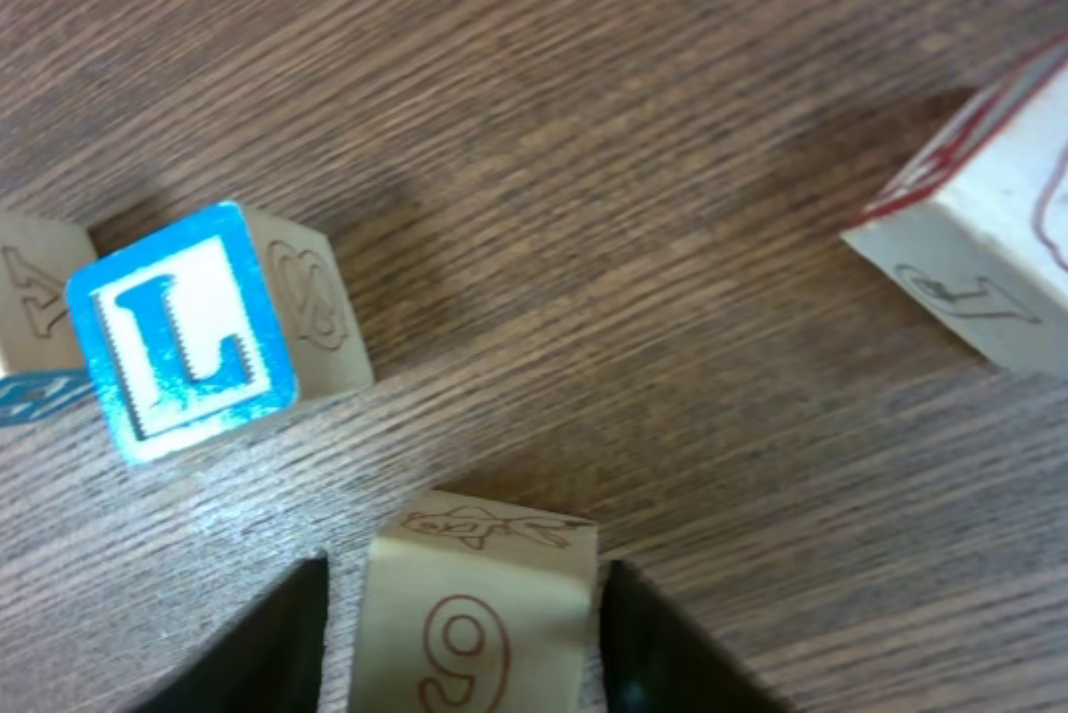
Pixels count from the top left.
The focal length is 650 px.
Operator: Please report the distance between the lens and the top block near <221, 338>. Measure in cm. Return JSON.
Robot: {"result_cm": 9.0}
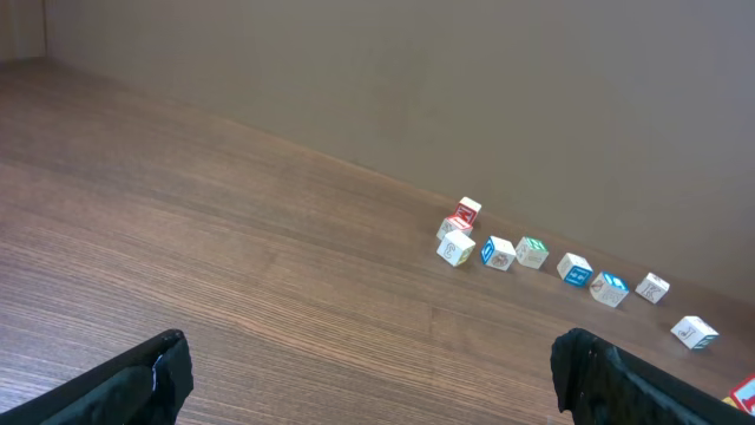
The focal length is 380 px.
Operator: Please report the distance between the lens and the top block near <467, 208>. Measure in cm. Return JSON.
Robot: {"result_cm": 55.8}
